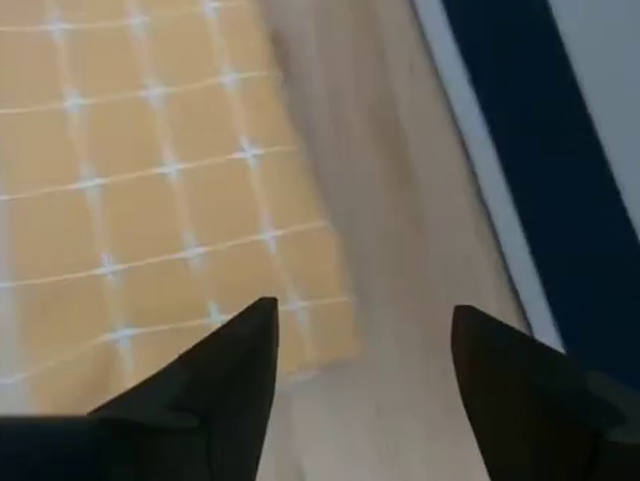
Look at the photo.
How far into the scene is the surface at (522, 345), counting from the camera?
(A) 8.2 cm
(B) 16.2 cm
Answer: A
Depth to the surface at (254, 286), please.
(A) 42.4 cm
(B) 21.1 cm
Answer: B
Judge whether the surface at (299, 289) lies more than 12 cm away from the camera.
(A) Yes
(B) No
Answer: A
